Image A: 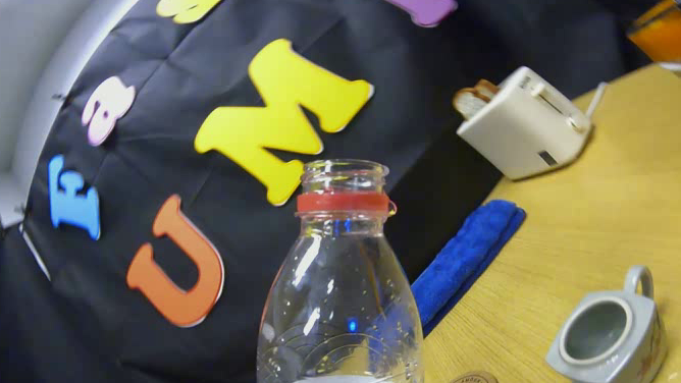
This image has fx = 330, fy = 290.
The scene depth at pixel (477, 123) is 49.8 centimetres.
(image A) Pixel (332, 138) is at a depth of 66.6 centimetres.
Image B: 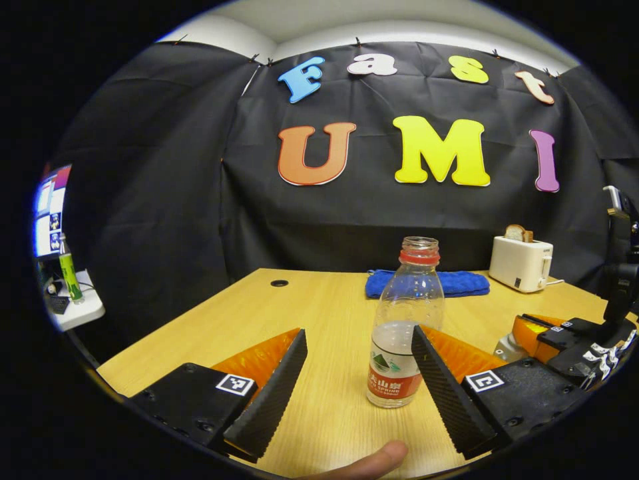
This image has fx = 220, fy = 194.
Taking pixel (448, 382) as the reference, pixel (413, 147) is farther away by 53.5 centimetres.
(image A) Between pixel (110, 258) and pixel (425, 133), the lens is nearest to pixel (425, 133).
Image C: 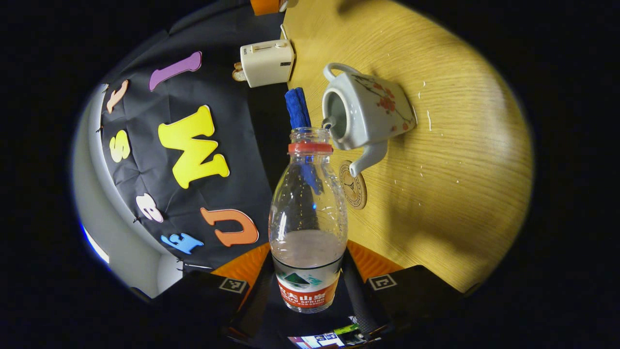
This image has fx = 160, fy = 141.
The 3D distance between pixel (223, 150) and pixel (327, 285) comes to 63.1 centimetres.
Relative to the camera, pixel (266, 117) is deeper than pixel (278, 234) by 45.2 centimetres.
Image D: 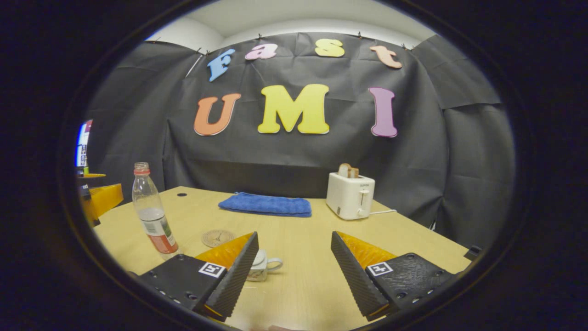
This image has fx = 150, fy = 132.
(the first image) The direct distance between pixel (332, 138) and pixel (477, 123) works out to 29.2 centimetres.
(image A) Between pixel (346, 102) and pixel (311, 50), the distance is 17.8 centimetres.
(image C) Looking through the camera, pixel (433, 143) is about 11.3 centimetres away.
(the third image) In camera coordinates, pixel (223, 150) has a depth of 55.6 centimetres.
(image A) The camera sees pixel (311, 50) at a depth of 68.0 centimetres.
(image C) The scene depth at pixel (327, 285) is 9.6 centimetres.
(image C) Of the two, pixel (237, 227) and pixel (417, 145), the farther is pixel (237, 227).
